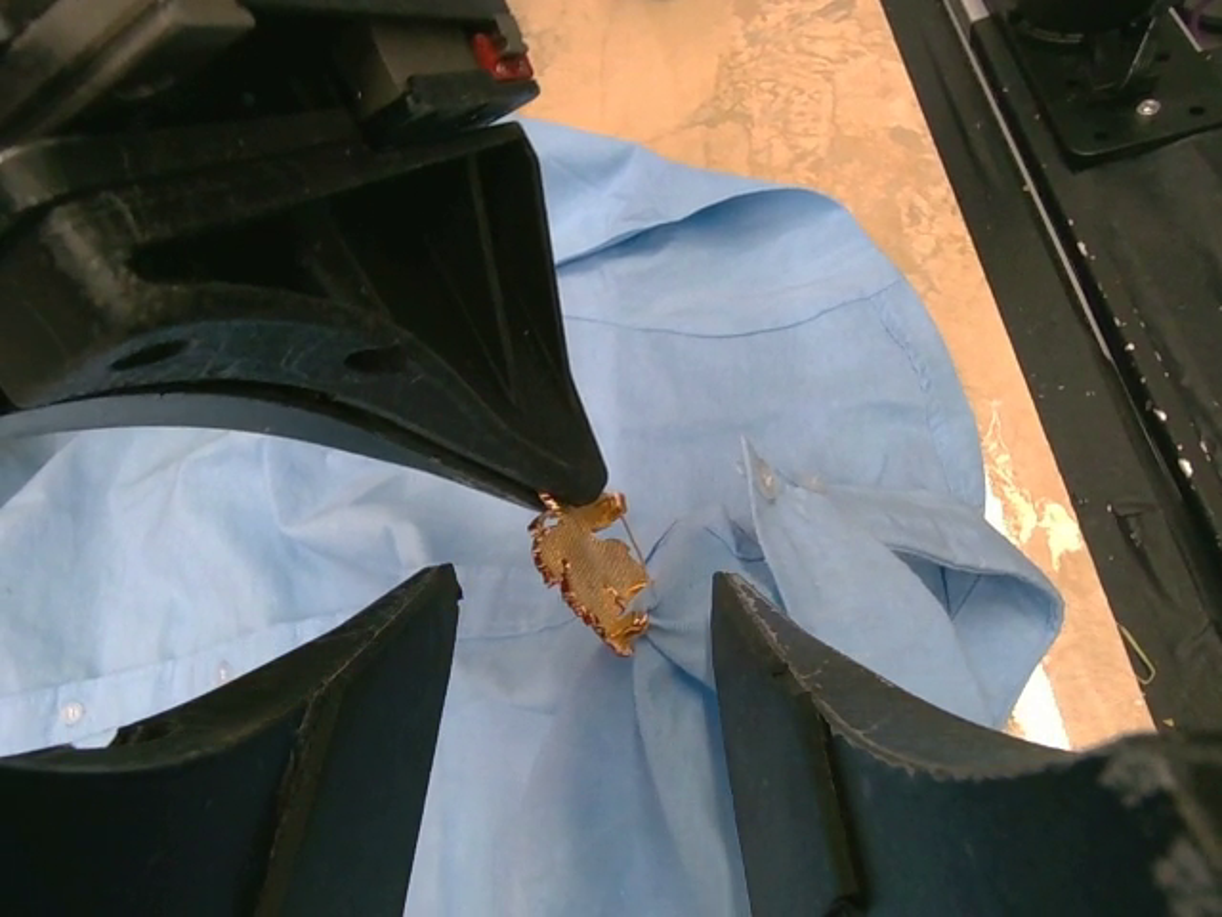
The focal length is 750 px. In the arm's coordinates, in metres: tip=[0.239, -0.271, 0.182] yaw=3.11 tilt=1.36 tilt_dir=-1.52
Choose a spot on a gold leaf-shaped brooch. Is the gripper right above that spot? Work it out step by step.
Gold leaf-shaped brooch: pixel (596, 572)
Going straight down, the gripper lands at: (590, 594)
Gap right in the image ≈ 0.000 m
Gap up in the image ≈ 0.007 m
Image right, in the arm's axes = (cos(yaw), sin(yaw)) = (cos(3.11), sin(3.11)) = (-1.000, 0.032)
Image up, in the arm's axes = (-sin(yaw), cos(yaw)) = (-0.032, -1.000)
Move = gap right · image right + gap up · image up = 0.000 · (-1.000, 0.032) + 0.007 · (-0.032, -1.000) = (0.000, -0.007) m
Goal = tip + move = (0.239, -0.271) + (0.000, -0.007) = (0.239, -0.278) m
Length of the move = √(0.000² + (-0.007)²) = 0.007 m
Lined up (within 0.02 m)? 0.007 < 0.02, so yes
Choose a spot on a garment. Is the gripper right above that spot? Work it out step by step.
Garment: pixel (766, 373)
Going straight down, the gripper lands at: (590, 594)
Gap right in the image ≈ 0.025 m
Gap up in the image ≈ 0.158 m
Image right, in the arm's axes = (cos(yaw), sin(yaw)) = (cos(3.11), sin(3.11)) = (-1.000, 0.032)
Image up, in the arm's axes = (-sin(yaw), cos(yaw)) = (-0.032, -1.000)
Move = gap right · image right + gap up · image up = 0.025 · (-1.000, 0.032) + 0.158 · (-0.032, -1.000) = (-0.030, -0.157) m
Goal = tip + move = (0.239, -0.271) + (-0.030, -0.157) = (0.209, -0.428) m
Length of the move = √((-0.030)² + (-0.157)²) = 0.160 m
Lined up (within 0.02 m)? 0.160 ≥ 0.02, so no
